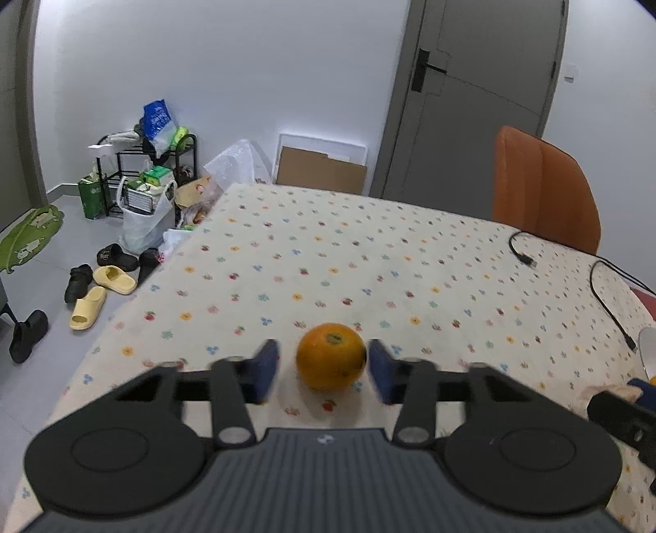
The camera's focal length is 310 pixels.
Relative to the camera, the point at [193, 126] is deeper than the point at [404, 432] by 1.38 m.
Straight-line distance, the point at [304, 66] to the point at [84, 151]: 1.61 m.
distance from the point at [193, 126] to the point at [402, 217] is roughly 1.55 m
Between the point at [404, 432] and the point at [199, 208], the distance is 1.61 m.
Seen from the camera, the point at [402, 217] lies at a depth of 0.36 m.
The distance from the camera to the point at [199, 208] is 1.47 m.
